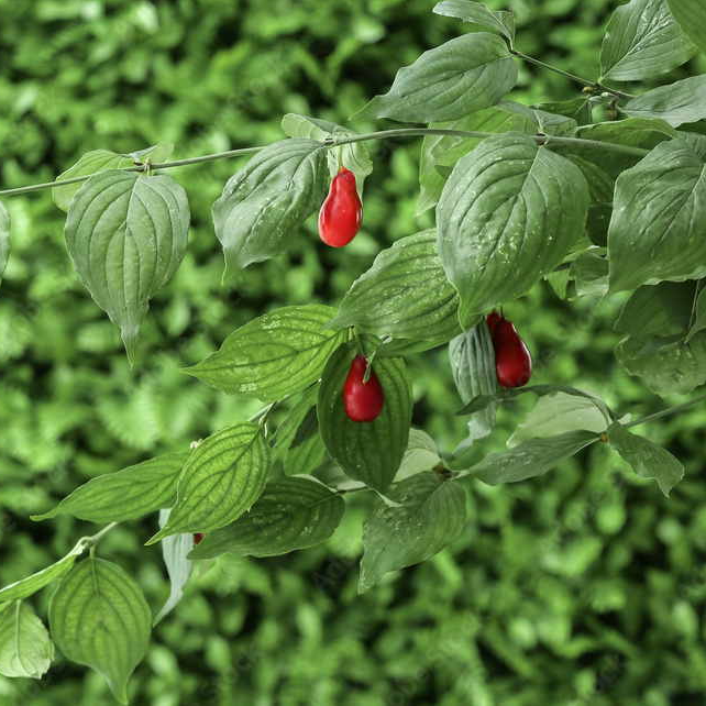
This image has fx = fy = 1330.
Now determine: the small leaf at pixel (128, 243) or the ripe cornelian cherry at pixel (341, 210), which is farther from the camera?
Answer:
ripe cornelian cherry
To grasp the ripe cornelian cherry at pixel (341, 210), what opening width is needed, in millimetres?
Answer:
13
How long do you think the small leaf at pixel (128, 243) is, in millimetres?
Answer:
47
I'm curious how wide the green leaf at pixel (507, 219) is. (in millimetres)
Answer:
32
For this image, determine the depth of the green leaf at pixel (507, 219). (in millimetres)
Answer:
311
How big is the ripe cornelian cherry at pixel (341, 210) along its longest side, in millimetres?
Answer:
24
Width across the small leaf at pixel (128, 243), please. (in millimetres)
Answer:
31
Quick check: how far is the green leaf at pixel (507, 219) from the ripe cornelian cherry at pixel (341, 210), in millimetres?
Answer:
103
